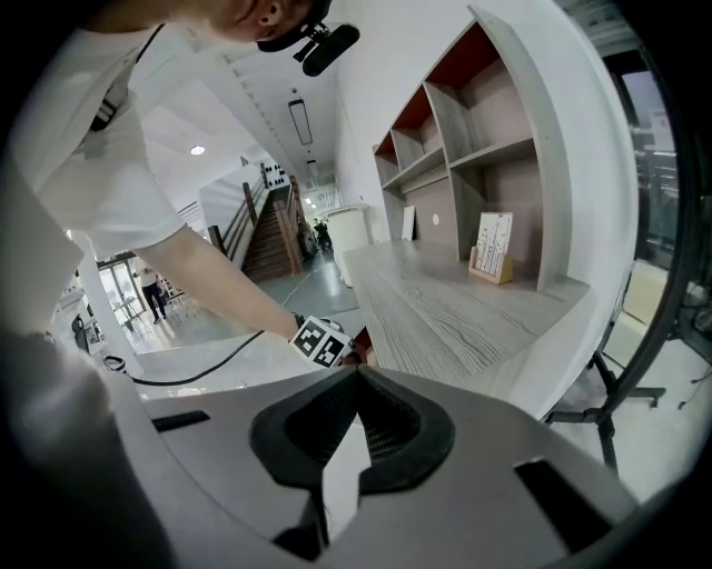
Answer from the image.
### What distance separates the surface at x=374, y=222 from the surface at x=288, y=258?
Roughly 6.8ft.

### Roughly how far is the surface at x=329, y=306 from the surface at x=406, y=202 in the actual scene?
Roughly 3.3ft.

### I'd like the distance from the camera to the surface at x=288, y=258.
Roughly 10.5ft.

